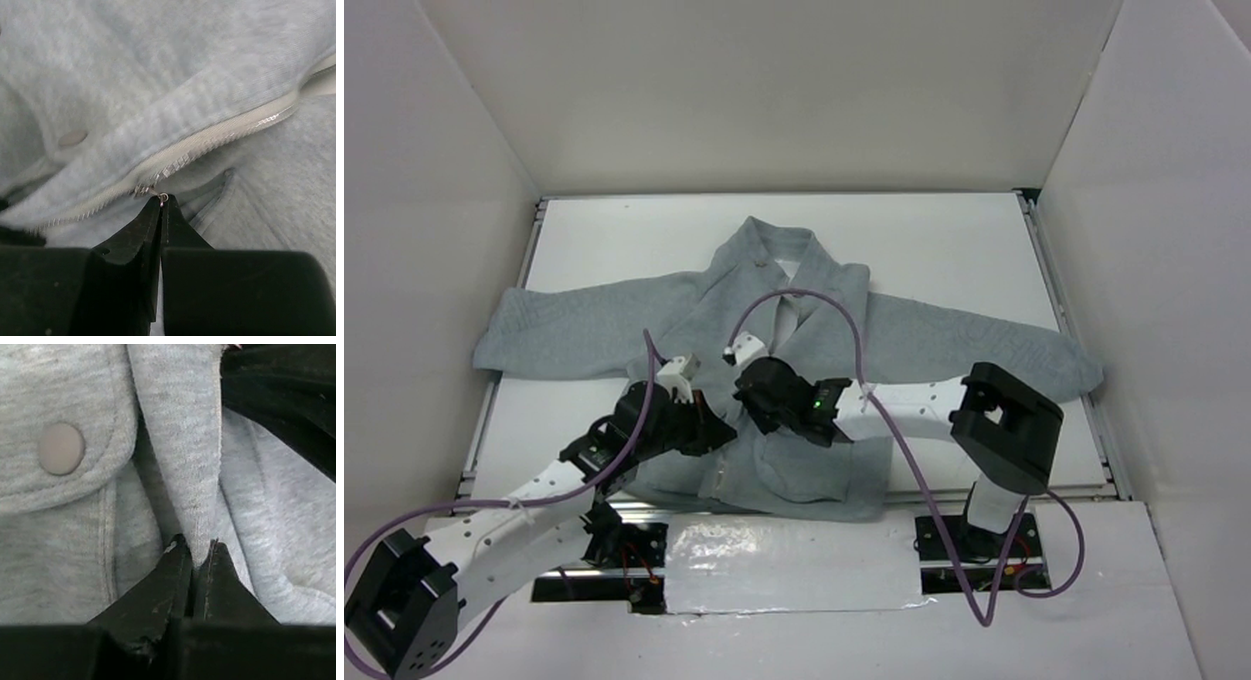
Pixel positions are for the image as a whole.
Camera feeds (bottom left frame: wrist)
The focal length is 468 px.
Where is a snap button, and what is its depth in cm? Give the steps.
Pixel: (63, 446)
Edge pixels: (61, 421), (61, 476)
Apparent size = 476 − 421 = 55 px
Physical size ≈ 1.7 cm
Depth = focal length × physical size ÷ apparent size = 468 × 1.7 ÷ 55 = 14.5 cm
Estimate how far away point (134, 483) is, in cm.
16.1
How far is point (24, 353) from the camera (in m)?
0.139
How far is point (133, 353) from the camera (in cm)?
13.5
